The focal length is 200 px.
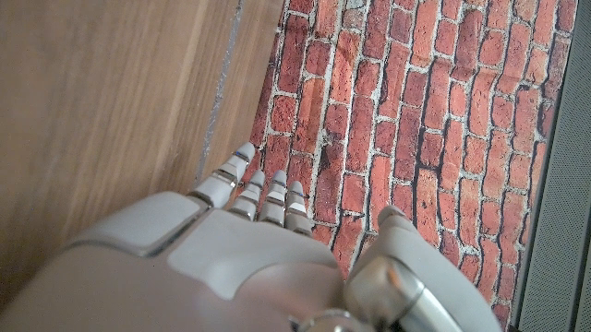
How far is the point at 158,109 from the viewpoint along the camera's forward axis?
0.476 feet

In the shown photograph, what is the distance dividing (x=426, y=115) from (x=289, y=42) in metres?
0.404

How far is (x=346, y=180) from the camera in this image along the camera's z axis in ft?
1.667

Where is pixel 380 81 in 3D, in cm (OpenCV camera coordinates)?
(21.7, -22.5, 54.3)

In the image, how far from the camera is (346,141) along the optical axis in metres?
0.521

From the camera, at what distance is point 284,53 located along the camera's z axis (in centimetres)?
51.5

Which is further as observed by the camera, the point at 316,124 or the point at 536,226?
the point at 536,226

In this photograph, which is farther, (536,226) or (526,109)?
(536,226)

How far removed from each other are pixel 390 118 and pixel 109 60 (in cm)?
56.2

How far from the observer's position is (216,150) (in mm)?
285

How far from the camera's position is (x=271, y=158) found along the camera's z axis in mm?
507

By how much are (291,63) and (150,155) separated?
44.9 centimetres

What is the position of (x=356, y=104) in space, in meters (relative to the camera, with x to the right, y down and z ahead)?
(0.149, -0.164, 0.530)

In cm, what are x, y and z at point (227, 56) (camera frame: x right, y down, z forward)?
(-8.6, -13.0, 24.7)

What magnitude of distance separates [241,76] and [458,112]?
23.19 inches

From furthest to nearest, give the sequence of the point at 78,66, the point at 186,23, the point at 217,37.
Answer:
the point at 217,37, the point at 186,23, the point at 78,66

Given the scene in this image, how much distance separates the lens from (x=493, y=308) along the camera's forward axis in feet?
1.836

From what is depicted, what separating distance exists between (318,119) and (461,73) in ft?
1.408

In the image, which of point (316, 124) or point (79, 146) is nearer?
point (79, 146)

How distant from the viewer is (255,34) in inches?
13.29

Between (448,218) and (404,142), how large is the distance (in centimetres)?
22.0

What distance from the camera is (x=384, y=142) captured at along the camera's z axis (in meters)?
0.538

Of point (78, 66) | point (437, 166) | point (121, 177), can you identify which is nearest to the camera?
point (78, 66)
